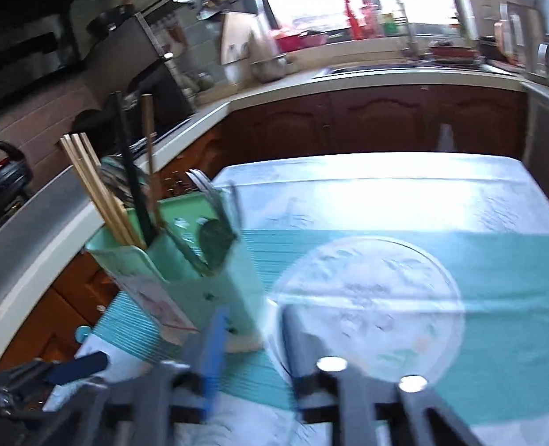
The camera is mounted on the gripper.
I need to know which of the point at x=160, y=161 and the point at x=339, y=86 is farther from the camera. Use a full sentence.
Seen from the camera, of the point at x=160, y=161 and the point at x=339, y=86 the further one is the point at x=339, y=86.
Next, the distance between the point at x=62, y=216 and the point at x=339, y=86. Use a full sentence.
Taking depth into account, the point at x=62, y=216 and the point at x=339, y=86 are 77.2 centimeters apart.
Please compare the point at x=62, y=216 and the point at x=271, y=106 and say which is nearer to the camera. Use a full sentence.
Comparing the point at x=62, y=216 with the point at x=271, y=106, the nearer to the camera is the point at x=62, y=216.
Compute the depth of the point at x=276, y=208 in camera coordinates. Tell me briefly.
The point at x=276, y=208 sits 39.8 centimeters from the camera.
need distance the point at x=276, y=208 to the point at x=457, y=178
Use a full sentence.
A string stretched from the point at x=276, y=208 to the point at x=457, y=178 would measure 28.7 centimeters.
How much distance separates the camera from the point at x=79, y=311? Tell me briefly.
The depth of the point at x=79, y=311 is 35.6 centimeters.
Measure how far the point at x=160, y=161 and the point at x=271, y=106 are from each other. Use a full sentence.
The real-world distance between the point at x=160, y=161 and the point at x=271, y=106 is approximately 42.1 centimeters.
